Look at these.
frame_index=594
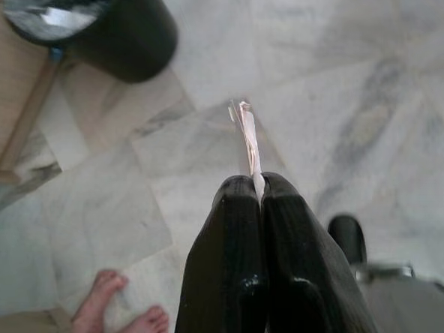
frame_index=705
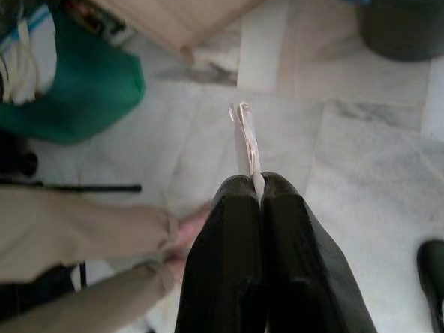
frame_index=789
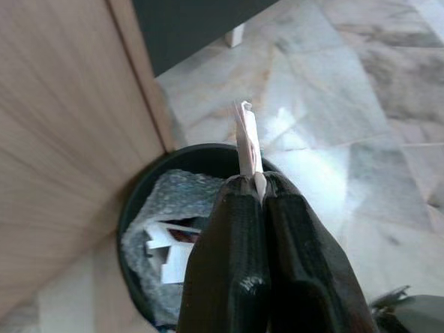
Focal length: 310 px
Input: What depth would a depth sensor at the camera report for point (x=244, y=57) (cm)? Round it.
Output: 94cm
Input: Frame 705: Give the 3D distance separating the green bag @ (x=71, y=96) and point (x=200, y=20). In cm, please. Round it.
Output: 40cm
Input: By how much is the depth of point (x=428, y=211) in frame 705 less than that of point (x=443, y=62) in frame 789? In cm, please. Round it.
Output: 36cm
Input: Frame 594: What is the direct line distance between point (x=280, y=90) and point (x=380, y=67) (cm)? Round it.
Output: 22cm
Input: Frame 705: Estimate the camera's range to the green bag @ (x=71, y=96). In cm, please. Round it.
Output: 82cm
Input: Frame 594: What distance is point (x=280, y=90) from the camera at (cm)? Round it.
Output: 72cm
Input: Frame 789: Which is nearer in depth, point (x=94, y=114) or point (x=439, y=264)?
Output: point (x=94, y=114)
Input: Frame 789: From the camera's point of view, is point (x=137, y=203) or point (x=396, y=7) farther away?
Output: point (x=396, y=7)
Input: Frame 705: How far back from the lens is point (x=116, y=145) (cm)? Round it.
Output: 98cm
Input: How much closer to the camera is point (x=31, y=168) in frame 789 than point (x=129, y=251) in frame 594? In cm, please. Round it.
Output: 50cm
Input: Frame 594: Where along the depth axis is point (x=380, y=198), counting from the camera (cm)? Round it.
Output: 61cm
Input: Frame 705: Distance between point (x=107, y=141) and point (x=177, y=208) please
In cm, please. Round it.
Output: 36cm
